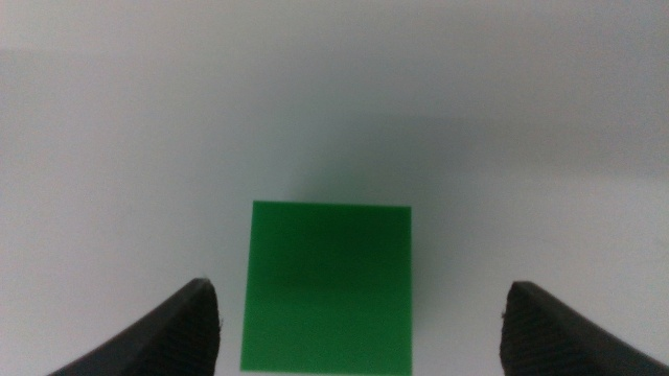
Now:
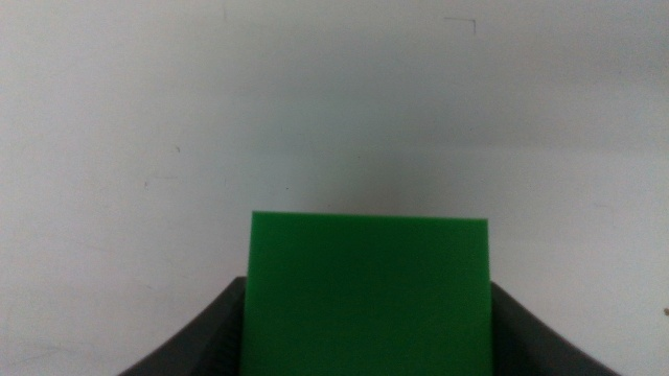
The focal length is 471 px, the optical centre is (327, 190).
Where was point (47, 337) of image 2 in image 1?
out of view
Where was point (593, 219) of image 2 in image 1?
out of view
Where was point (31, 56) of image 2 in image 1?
out of view
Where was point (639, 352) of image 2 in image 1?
out of view
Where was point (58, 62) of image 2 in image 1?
out of view
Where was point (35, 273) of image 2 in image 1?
out of view
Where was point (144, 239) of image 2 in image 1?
out of view
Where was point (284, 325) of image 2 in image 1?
moved
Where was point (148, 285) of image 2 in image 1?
out of view
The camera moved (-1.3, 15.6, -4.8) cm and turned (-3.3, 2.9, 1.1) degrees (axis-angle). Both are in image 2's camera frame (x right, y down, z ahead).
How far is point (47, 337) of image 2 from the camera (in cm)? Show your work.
Match in image 1: out of view, so can't triangulate
Estimated depth ~ 18.6 cm
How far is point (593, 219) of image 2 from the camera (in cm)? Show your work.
Match in image 1: out of view, so can't triangulate
Estimated depth ~ 20.7 cm
